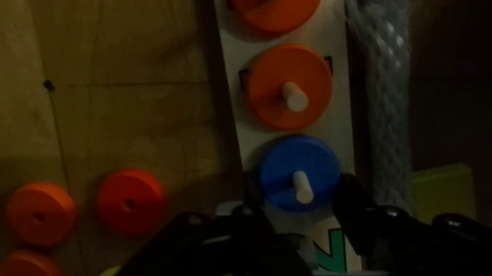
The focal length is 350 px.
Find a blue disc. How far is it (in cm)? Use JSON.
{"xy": [299, 152], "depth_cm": 15.4}
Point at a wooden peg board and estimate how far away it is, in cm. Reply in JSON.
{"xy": [320, 34], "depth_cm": 14.2}
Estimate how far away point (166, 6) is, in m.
0.16
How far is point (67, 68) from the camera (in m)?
0.17
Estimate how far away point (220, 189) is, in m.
0.19
